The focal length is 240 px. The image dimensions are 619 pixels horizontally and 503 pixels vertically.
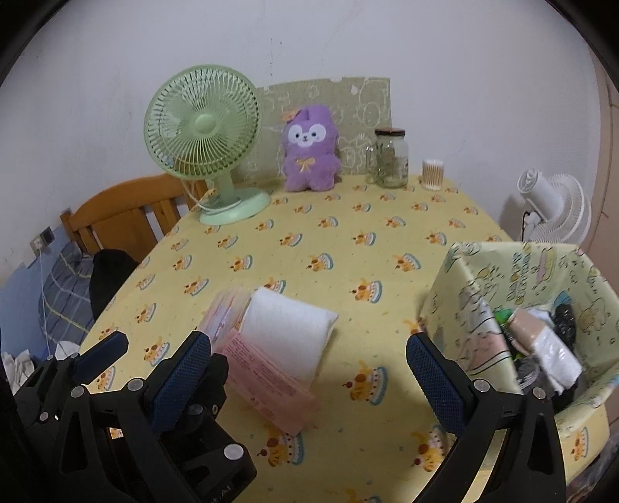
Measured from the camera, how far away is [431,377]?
0.08 metres

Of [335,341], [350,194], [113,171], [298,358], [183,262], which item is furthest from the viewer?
[113,171]

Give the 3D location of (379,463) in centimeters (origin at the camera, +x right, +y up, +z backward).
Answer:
(5.3, -14.5, -12.5)

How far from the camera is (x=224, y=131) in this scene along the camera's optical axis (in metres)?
0.34

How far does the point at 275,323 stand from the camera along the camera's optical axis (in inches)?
6.97

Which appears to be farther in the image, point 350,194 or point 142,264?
point 350,194

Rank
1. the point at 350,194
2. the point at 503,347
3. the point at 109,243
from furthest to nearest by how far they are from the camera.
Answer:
the point at 109,243 → the point at 350,194 → the point at 503,347

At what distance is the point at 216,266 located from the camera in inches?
13.83

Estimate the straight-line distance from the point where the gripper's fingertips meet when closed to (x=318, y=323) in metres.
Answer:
0.04

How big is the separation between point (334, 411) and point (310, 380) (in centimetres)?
3.6

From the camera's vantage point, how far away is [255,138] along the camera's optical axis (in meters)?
0.40

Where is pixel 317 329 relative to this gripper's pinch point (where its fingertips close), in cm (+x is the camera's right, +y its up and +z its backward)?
(0.6, -0.9, -4.1)

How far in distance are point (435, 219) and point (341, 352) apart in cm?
31.1

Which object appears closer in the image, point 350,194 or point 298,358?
point 298,358

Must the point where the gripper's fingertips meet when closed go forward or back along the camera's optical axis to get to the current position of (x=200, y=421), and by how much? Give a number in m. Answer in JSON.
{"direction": "back", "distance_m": 0.058}

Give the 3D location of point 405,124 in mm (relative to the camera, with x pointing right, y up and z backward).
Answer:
(262, 379, -518)

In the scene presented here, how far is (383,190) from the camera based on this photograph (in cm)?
51.4

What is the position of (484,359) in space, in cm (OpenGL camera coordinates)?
(9.5, -5.0, -9.5)

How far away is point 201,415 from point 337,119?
0.65m

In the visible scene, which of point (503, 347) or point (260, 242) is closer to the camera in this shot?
point (503, 347)

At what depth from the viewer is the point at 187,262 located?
0.37 metres

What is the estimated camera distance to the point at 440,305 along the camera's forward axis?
16.9 cm

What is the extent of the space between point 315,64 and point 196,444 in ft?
2.26

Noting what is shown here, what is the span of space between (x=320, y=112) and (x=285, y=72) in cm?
15.2

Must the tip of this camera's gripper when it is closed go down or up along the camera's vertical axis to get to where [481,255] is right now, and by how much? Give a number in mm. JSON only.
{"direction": "up", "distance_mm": 45}

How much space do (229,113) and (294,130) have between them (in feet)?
0.69

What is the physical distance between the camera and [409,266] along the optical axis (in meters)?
0.29
